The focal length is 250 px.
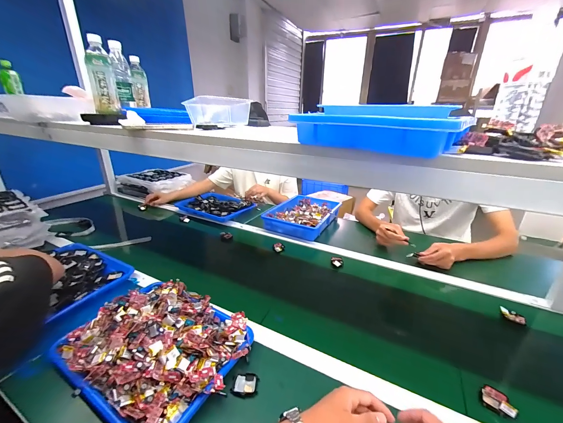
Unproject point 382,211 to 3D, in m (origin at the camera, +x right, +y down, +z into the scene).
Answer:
(0.697, 0.001, 1.731)

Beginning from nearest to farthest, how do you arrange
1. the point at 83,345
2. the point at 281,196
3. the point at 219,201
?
the point at 83,345 → the point at 219,201 → the point at 281,196

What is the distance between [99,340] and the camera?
1.571 feet

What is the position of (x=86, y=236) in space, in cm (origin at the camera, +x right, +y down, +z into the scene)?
(-73.9, 9.4, 94.7)

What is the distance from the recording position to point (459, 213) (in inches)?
39.88

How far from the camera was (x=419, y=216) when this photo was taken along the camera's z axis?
41.83 inches

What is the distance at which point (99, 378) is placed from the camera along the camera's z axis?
0.415 m

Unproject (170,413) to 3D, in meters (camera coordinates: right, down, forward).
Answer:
(-0.173, 0.315, 0.390)

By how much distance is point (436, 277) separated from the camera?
73.6 centimetres

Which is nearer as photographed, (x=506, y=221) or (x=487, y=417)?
(x=487, y=417)

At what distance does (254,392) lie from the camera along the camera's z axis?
43.9cm

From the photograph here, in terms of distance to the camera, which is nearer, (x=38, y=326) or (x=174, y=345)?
(x=174, y=345)

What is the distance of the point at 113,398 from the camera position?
1.302ft

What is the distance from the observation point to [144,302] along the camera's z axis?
1.790ft

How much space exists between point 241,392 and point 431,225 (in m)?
0.965

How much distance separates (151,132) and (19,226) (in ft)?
2.189

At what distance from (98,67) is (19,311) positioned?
1.906ft

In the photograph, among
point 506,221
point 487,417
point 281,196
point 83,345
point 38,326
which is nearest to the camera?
point 487,417

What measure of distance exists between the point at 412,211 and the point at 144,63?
6.453 ft

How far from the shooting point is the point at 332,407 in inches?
14.09

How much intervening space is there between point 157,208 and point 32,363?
32.05 inches

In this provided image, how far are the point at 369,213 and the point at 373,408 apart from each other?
0.787 m

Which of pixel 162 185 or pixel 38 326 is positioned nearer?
pixel 38 326
